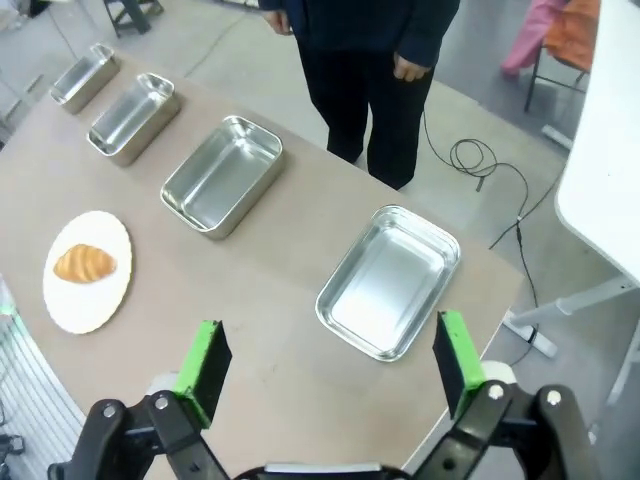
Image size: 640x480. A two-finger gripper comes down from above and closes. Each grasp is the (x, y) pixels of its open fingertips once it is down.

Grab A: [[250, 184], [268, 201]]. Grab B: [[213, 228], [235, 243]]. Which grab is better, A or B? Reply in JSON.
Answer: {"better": "A", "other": "slips"}

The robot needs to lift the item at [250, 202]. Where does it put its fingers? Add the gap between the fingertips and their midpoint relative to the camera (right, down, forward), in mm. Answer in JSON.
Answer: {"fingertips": [[249, 181], [274, 197]], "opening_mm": 50, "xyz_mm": [-88, -86, 531]}

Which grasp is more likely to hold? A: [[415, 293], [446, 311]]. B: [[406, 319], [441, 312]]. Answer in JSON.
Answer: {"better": "A", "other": "off_balance"}

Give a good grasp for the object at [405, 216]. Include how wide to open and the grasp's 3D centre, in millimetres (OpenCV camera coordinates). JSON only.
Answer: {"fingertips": [[353, 226], [386, 241]], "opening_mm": 50, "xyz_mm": [67, -18, 489]}

